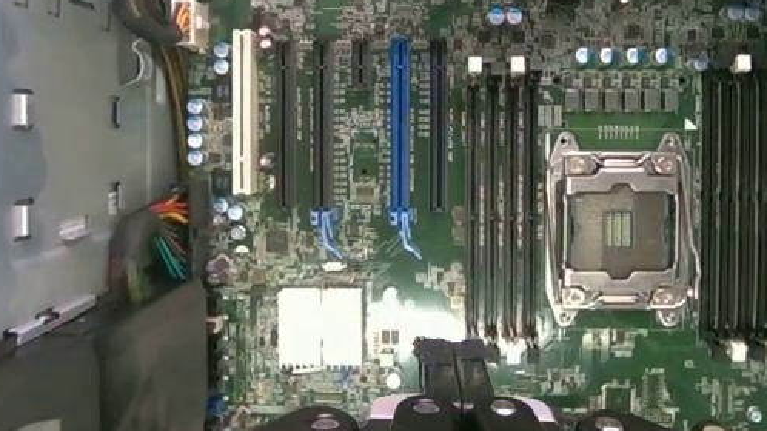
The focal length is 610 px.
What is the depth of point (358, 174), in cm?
32.7
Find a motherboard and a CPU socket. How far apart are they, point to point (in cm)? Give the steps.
Motherboard: pixel (499, 157), depth ≈ 32.3 cm
CPU socket: pixel (618, 211), depth ≈ 32.1 cm
Difference across the image ≈ 6.9 cm
Depth difference = 32.3 − 32.1 = 0.2 cm
Straight-line distance = √(difference across the image² + depth difference²) = √(6.9² + 0.2²) = 6.9 cm
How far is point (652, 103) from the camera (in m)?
0.318
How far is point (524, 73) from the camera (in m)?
0.309
